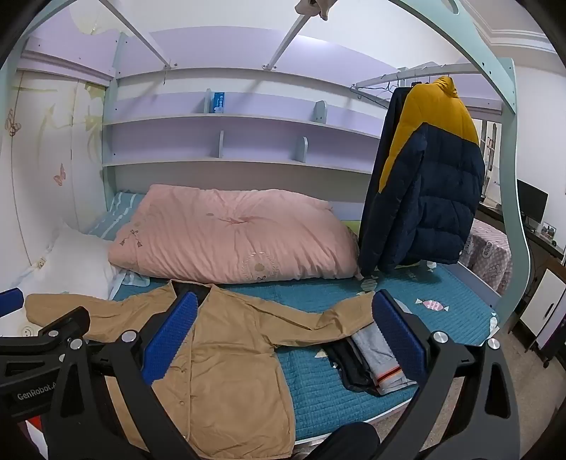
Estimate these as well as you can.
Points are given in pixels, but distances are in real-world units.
> how far away is point <278, 198> from point <345, 144>
I'd say 675 mm.
> Where along the depth axis is point <345, 144>, counting from the camera?
Around 1273 mm.
> Can you tell how far point <188, 255> is from the camera?
Estimated at 676 mm.
> Is distance camera to point <428, 176> smaller than 400 mm?
no
> I need to know if point <149, 217> is closer than 1000 mm to the camera.
yes
